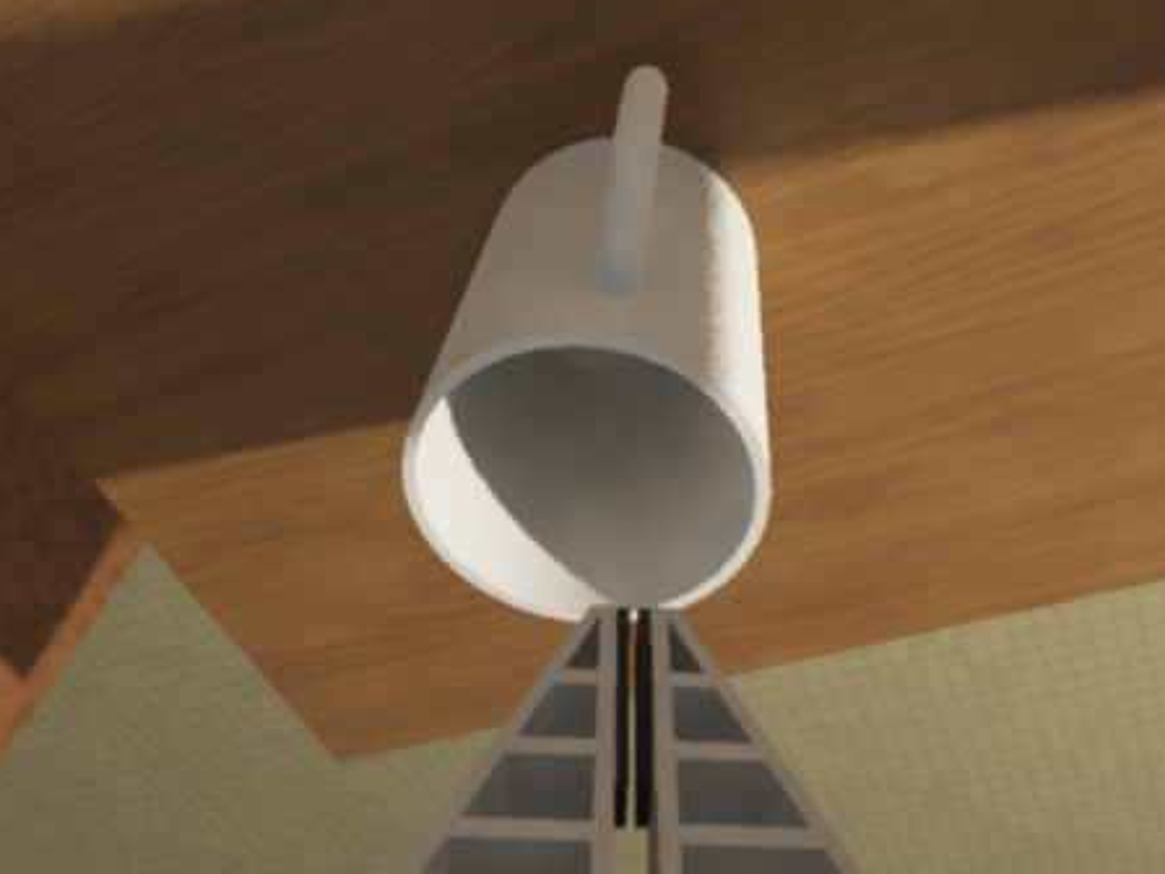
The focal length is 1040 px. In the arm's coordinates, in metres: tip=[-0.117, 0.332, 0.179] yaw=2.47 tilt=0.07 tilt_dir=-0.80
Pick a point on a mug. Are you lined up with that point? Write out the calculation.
Mug: at (602, 430)
Where the gripper would land: (673, 178)
Gap right in the image ≈ -0.016 m
Gap up in the image ≈ -0.070 m
Image right, in the arm's axes = (cos(yaw), sin(yaw)) = (cos(2.47), sin(2.47)) = (-0.783, 0.622)
Image up, in the arm's axes = (-sin(yaw), cos(yaw)) = (-0.622, -0.783)
Move = gap right × image right + gap up × image up = -0.016 × (-0.783, 0.622) + (-0.070) × (-0.622, -0.783) = (0.056, 0.045) m
Goal = tip + move = (-0.117, 0.332) + (0.056, 0.045) = (-0.061, 0.377) m
Length of the move = √(0.056² + 0.045²) = 0.072 m
Lined up (within 0.02 m)? 0.072 ≥ 0.02, so no
